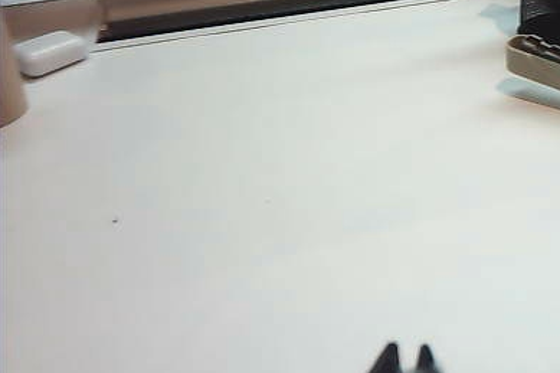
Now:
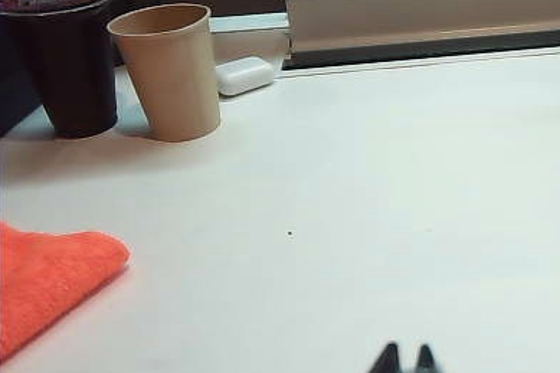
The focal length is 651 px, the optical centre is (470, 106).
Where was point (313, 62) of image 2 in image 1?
[131, 32]
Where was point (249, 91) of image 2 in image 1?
[59, 69]
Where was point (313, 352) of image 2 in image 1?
[146, 343]
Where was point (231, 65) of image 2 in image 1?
[34, 42]
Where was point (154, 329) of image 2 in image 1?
out of view
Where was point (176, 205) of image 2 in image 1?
out of view
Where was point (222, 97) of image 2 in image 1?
[27, 78]
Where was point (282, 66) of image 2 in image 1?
[97, 39]
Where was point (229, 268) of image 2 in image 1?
[46, 267]
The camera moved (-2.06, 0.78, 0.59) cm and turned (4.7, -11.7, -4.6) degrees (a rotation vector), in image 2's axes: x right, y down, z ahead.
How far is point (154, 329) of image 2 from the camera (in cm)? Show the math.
Same point in image 1: out of view, so can't triangulate
Estimated depth ≈ 33.9 cm
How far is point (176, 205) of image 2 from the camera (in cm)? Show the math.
Same point in image 1: out of view, so can't triangulate
Estimated depth ≈ 44.2 cm
